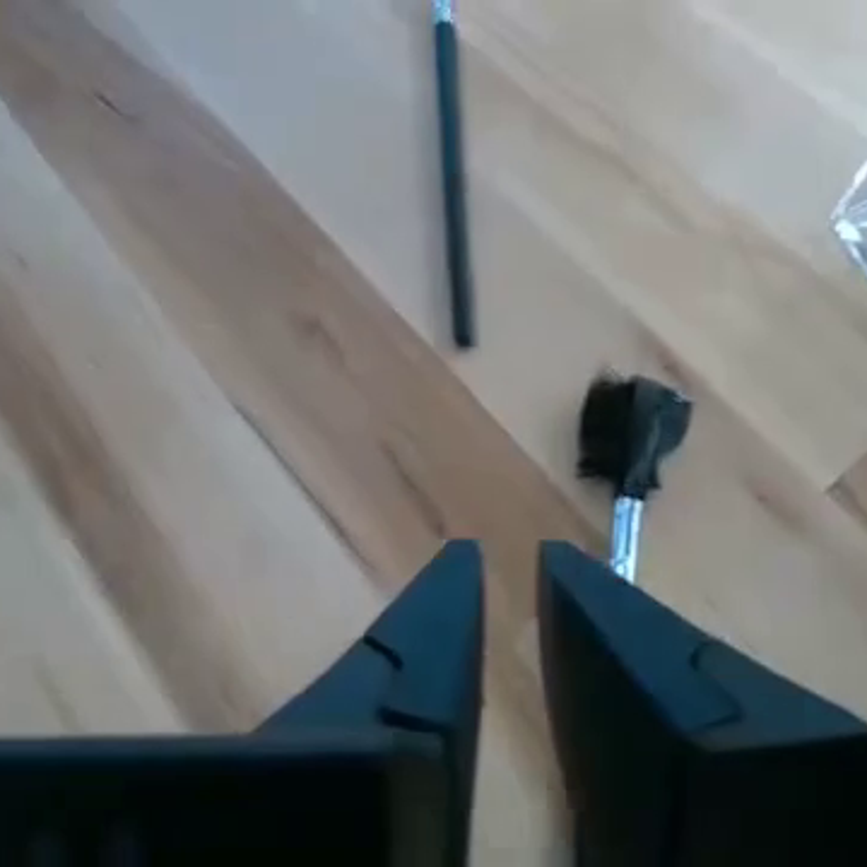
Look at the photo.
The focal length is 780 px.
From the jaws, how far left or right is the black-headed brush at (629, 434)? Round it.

3 centimetres to the right, more or less.

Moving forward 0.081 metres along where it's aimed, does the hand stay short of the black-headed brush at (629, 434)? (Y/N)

N.

